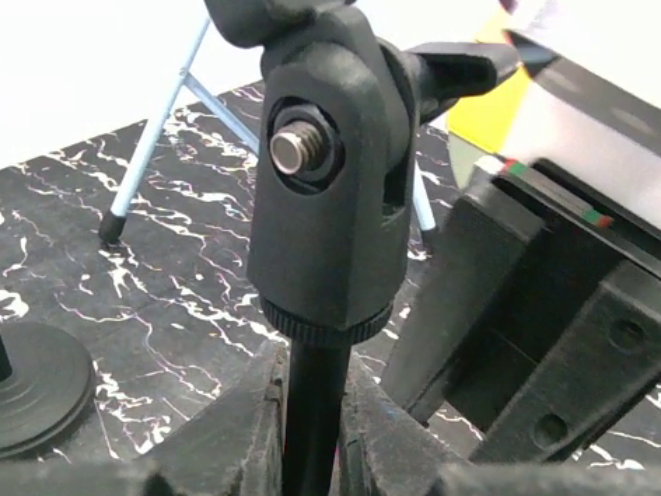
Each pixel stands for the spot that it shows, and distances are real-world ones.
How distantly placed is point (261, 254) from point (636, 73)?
0.246ft

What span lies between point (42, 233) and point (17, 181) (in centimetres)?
9.4

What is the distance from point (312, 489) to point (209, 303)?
0.376 m

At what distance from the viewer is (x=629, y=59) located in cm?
11.1

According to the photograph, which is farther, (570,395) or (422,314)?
(422,314)

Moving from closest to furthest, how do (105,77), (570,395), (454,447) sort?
(570,395) < (454,447) < (105,77)

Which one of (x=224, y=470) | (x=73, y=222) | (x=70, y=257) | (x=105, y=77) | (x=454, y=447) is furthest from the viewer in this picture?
(x=105, y=77)

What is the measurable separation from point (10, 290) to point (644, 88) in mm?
469

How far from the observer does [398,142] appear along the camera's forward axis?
0.274 feet

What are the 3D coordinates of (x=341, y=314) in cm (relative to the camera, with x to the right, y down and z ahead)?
(0.2, 1.0, 9.0)

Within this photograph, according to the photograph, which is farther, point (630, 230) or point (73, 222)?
point (73, 222)

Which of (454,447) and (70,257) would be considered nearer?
(454,447)

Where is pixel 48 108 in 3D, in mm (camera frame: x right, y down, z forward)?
(-293, -144, 630)

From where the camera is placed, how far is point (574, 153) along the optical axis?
0.509 ft

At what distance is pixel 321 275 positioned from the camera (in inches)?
3.47

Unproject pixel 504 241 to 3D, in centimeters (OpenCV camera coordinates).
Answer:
(4.2, -0.1, 14.8)

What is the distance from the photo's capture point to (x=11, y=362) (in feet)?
1.256

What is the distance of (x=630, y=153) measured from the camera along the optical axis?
146 millimetres

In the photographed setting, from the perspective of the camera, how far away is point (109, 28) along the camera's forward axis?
653 mm

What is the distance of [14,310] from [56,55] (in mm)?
299

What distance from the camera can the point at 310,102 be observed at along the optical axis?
0.256ft

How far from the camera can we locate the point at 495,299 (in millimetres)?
156

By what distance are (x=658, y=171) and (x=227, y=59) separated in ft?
2.393
